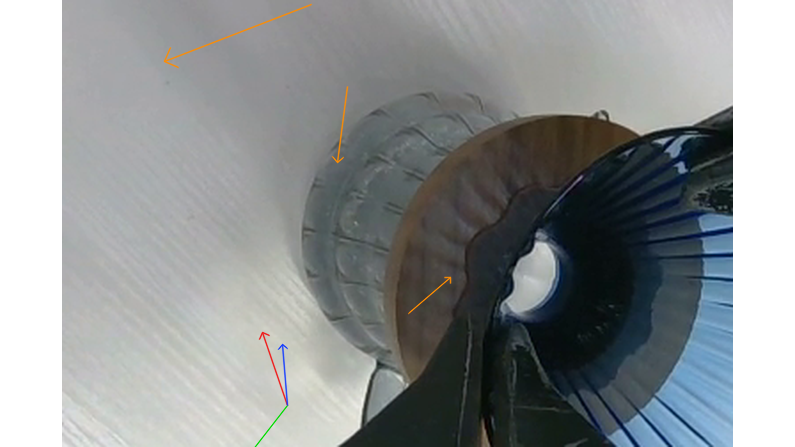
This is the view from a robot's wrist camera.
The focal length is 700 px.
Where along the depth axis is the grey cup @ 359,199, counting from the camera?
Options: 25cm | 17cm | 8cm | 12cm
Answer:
25cm
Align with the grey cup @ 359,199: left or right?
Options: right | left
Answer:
left
